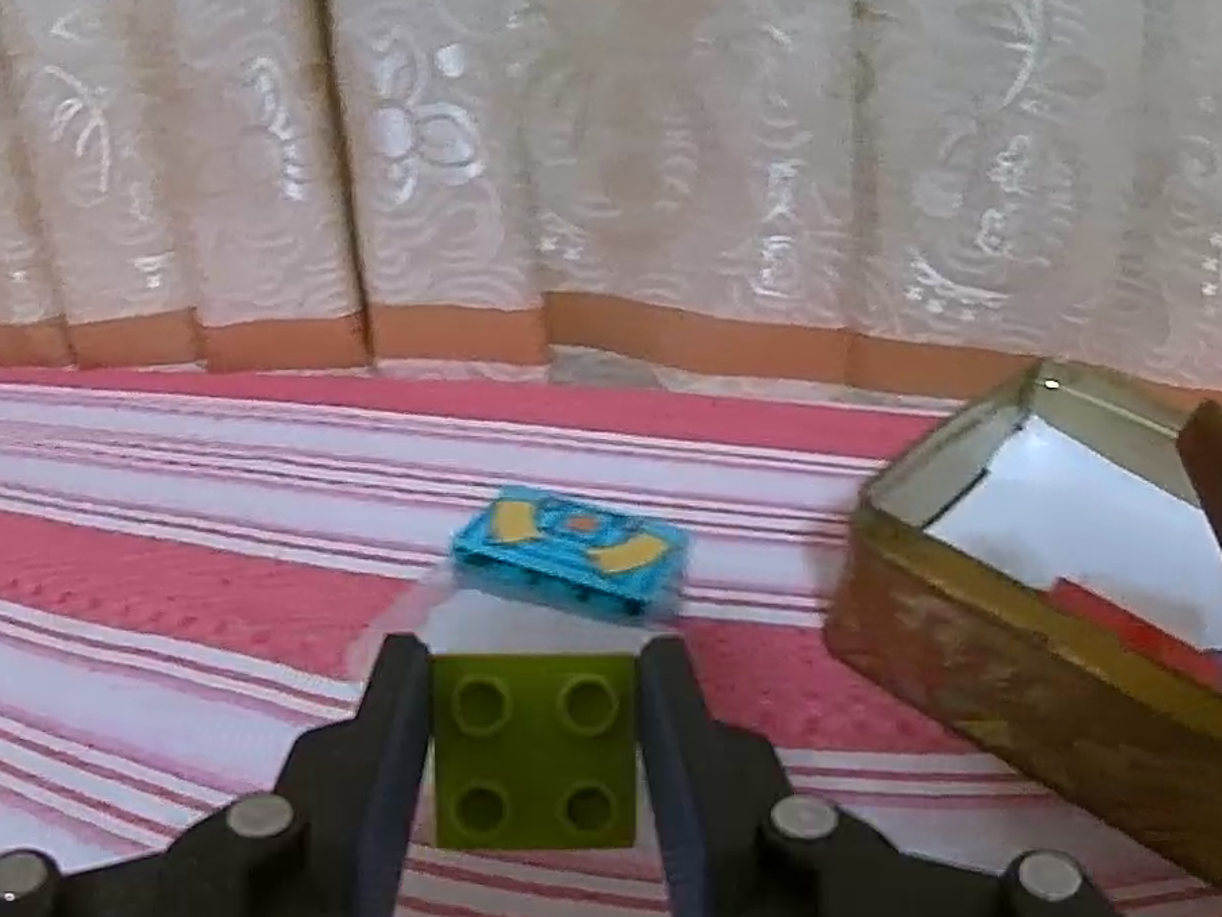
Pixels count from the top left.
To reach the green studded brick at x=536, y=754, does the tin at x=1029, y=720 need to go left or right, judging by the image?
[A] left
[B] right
[A]
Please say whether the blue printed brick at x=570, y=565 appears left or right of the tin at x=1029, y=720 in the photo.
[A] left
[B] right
[A]
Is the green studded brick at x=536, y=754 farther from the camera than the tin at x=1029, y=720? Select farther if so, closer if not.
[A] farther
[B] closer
[B]
